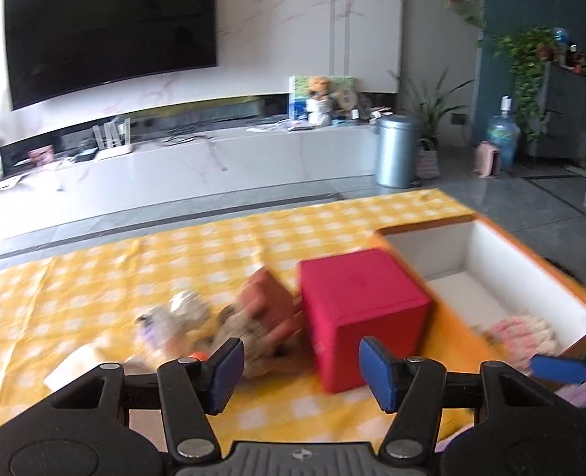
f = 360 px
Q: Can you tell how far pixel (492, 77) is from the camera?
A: 2.291 meters
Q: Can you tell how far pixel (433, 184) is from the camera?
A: 2.036 meters
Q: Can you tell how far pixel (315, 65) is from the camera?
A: 1.950 meters
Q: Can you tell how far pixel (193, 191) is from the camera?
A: 1.831 meters
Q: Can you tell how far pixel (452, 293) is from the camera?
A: 0.532 meters
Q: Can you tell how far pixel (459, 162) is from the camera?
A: 2.396 meters
